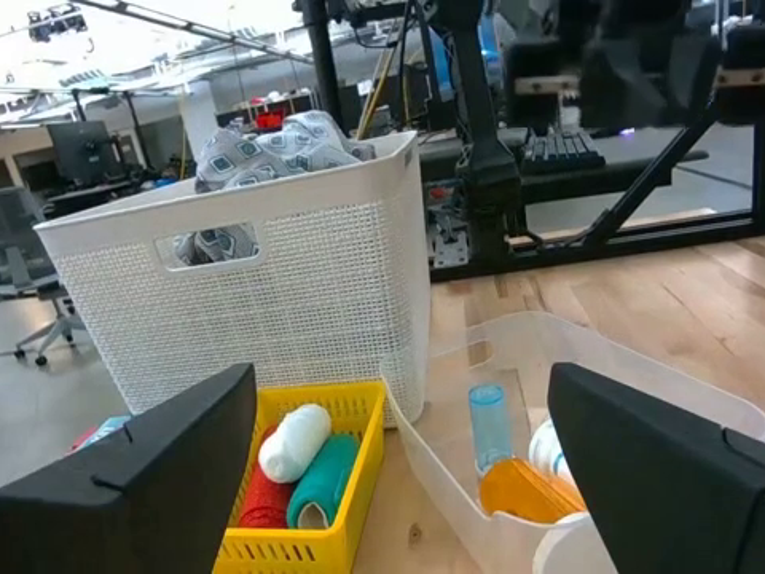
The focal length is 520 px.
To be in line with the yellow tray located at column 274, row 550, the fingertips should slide 56 millimeters to the left.
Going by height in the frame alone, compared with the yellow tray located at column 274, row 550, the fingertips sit higher.
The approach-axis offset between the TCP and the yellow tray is 116 millimeters.
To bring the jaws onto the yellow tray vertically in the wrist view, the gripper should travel 171 millimeters down.
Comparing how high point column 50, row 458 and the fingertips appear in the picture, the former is lower.
